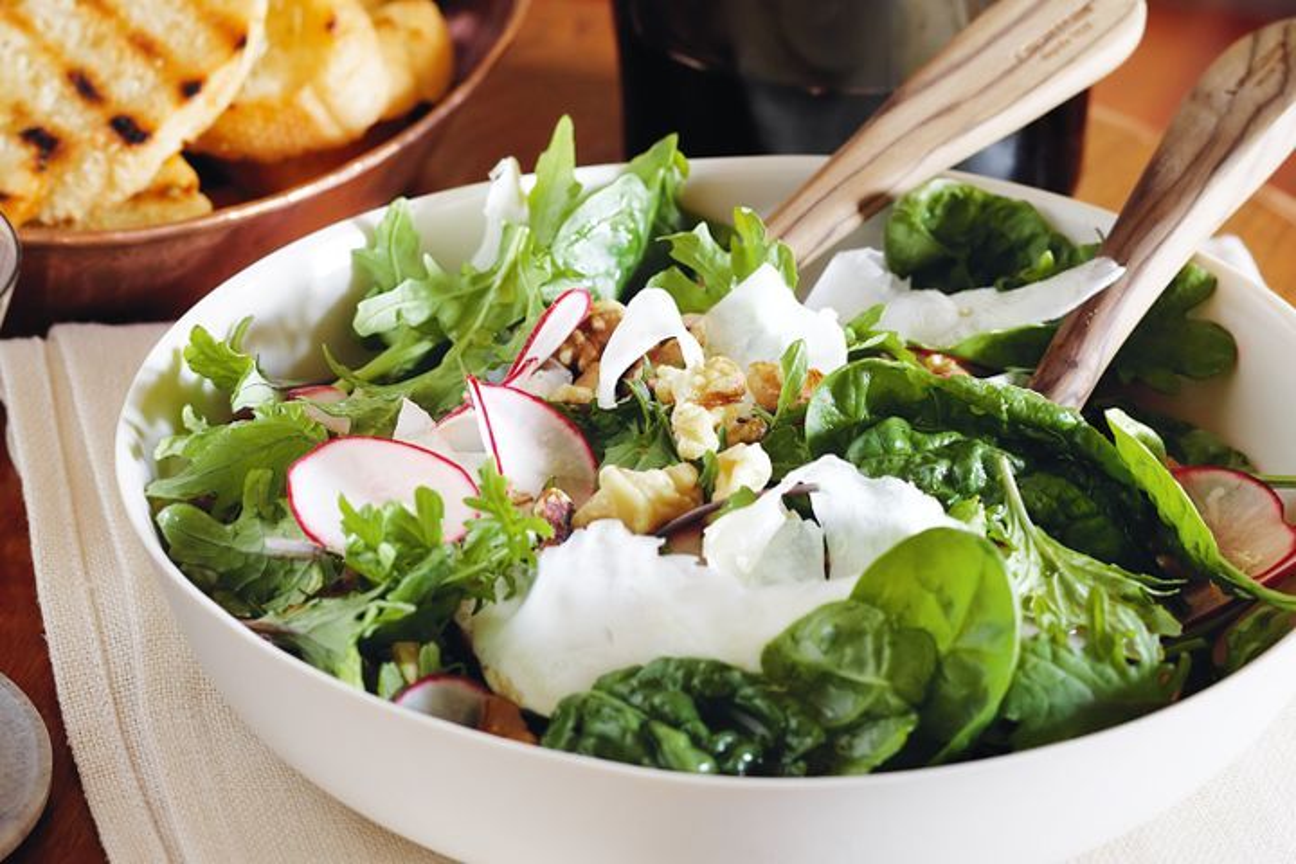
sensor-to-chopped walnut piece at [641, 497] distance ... 512 mm
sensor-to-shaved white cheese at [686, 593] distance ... 481 mm
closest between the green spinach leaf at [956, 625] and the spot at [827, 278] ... The green spinach leaf at [956, 625]
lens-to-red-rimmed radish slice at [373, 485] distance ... 523 mm
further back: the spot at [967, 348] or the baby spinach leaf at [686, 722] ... The spot at [967, 348]
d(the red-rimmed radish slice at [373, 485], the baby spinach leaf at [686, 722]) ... 105 mm
